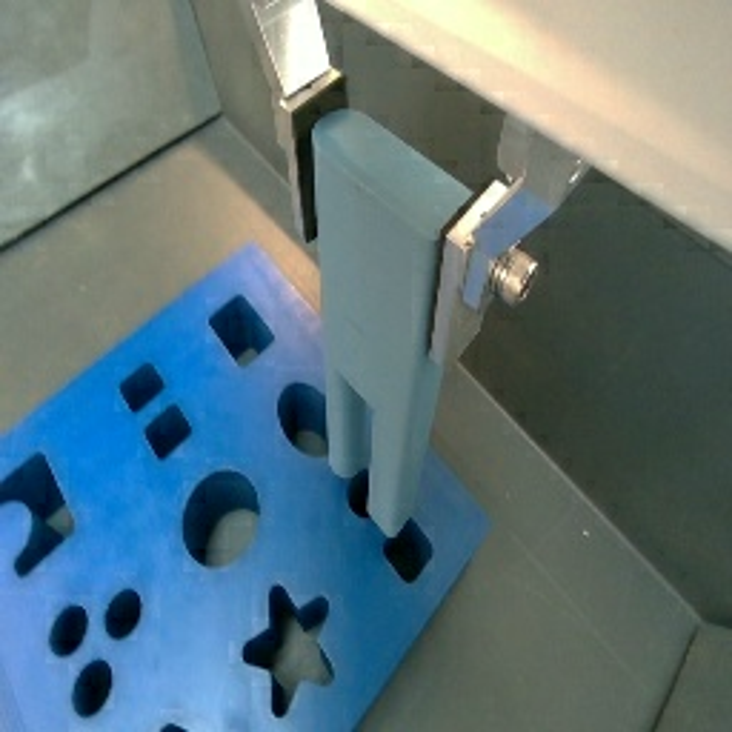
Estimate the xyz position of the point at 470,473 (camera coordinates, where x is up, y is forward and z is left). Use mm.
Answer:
(-58, 321, -81)

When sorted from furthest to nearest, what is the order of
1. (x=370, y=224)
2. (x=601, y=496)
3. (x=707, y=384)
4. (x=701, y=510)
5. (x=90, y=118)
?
(x=90, y=118) > (x=601, y=496) > (x=701, y=510) > (x=707, y=384) > (x=370, y=224)

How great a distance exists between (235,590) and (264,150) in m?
0.339

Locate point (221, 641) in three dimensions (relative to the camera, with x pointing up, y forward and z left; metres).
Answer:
(-0.106, 0.226, 0.069)

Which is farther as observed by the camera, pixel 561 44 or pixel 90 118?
pixel 90 118

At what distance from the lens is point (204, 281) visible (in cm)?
32.5

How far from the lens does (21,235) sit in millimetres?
407

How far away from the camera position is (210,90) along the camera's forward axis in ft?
1.587

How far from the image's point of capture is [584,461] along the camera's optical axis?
30.8 centimetres

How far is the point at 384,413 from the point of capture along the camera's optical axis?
0.545 feet

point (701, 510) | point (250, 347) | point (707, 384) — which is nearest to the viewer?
point (707, 384)

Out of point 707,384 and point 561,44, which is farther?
point 707,384

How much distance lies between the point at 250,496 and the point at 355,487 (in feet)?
0.223

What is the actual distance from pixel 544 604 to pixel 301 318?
8.40 inches

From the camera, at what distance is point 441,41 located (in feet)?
0.275

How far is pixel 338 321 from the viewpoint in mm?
162

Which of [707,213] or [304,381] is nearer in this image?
[707,213]

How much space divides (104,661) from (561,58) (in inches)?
10.49

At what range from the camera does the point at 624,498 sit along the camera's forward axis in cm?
29.5

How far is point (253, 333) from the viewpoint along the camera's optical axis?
1.105 feet

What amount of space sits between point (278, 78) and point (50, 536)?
25.3 centimetres

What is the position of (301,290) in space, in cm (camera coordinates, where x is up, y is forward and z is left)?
(4.9, 39.0, 4.9)

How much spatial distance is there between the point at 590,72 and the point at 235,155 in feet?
1.468
